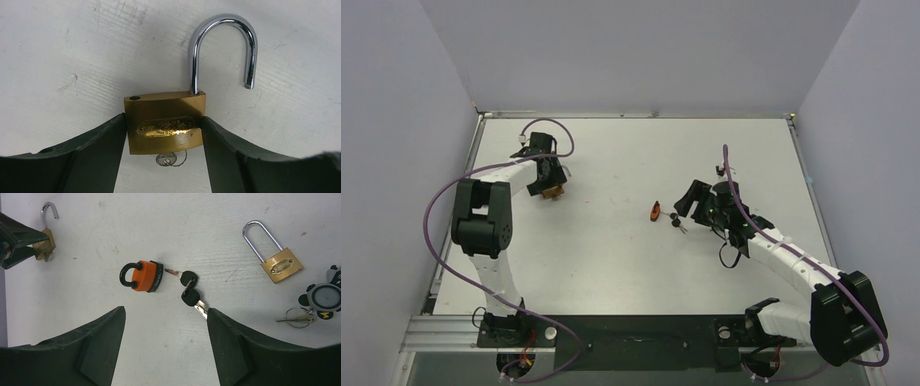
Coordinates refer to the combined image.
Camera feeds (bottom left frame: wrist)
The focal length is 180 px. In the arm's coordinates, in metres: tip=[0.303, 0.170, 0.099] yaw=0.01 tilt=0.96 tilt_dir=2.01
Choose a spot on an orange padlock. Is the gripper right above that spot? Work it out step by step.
Orange padlock: pixel (141, 275)
Going straight down, the gripper lands at: (203, 300)
Offset right in the image: about -0.073 m
Offset up in the image: about 0.034 m
Image right, in the arm's axes = (cos(yaw), sin(yaw)) = (cos(0.01), sin(0.01)) = (1.000, 0.010)
Image up, in the arm's axes = (-sin(yaw), cos(yaw)) = (-0.010, 1.000)
Move = offset right * image right + offset up * image up = -0.073 * (1.000, 0.010) + 0.034 * (-0.010, 1.000) = (-0.073, 0.033) m
Target = tip + move = (0.303, 0.170) + (-0.073, 0.033) = (0.230, 0.203) m
Length of the move = sqrt((-0.073)^2 + 0.033^2) = 0.080 m
Lined up (within 0.02 m)? 0.080 >= 0.02, so no
